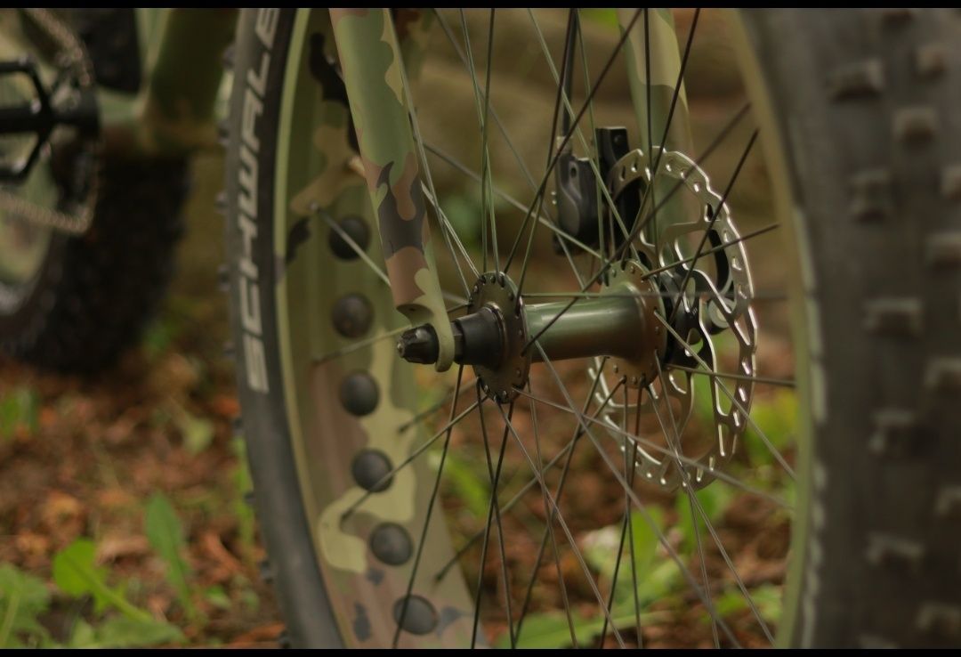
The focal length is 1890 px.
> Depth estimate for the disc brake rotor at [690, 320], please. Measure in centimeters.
Roughly 98.2 cm from the viewpoint.
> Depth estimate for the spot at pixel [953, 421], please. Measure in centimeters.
Roughly 75.6 cm from the viewpoint.
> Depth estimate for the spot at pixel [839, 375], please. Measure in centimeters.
Roughly 77.3 cm from the viewpoint.
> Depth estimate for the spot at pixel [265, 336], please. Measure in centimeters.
Roughly 115.8 cm from the viewpoint.
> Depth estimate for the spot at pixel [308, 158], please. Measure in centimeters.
Roughly 115.2 cm from the viewpoint.
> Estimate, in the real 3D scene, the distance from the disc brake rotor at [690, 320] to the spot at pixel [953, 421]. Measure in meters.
It comes to 0.243 m.
